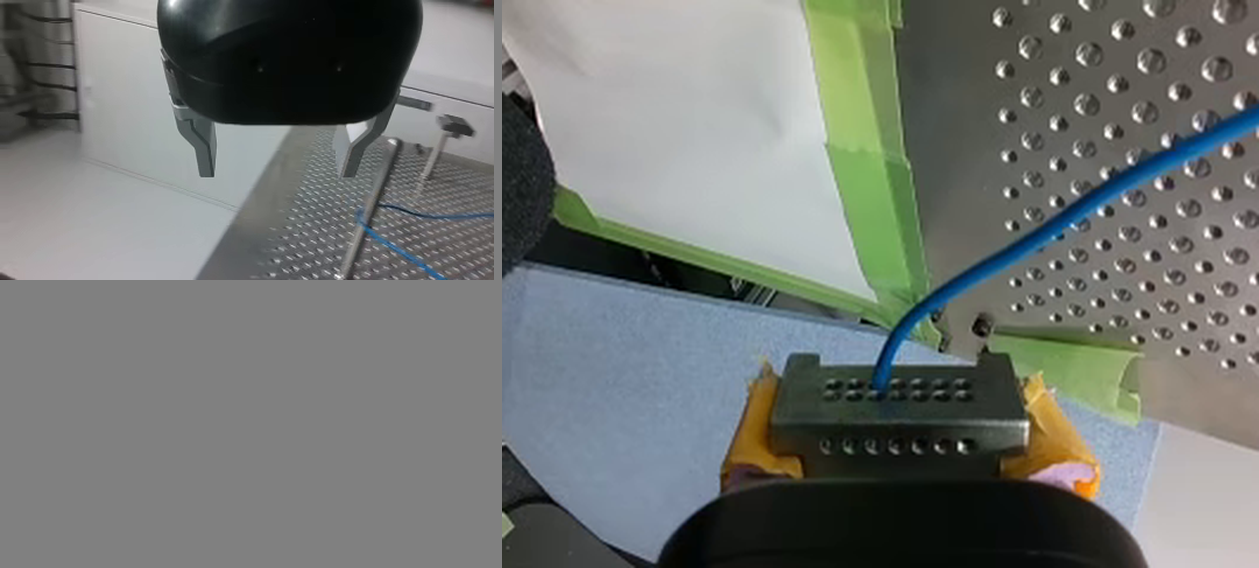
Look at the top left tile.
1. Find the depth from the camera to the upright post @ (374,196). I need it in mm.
308 mm
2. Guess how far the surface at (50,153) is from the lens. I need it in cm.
170.3 cm
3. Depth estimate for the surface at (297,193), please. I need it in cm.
49.0 cm
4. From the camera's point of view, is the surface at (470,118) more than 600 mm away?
yes
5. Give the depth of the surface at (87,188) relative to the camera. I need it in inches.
59.7 in
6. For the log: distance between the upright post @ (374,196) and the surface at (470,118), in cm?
99.0 cm
